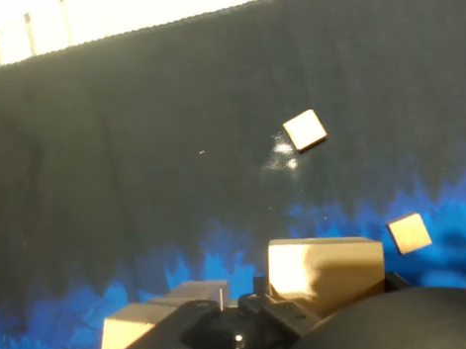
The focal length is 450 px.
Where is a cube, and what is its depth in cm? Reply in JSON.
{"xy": [136, 319], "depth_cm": 29.2}
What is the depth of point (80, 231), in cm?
49.3
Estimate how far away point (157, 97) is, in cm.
48.7
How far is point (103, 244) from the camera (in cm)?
49.0
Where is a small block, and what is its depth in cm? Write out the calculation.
Position in the image: (408, 230)
Opposite edges: (403, 218), (415, 249)
Apparent size = √((415 − 403)² + (249 − 218)²) = 33 px
Actual size ≈ 3.1 cm
Distance from the camera = focal length × actual size / apparent size = 450 × 3.1 / 33 = 42.3 cm
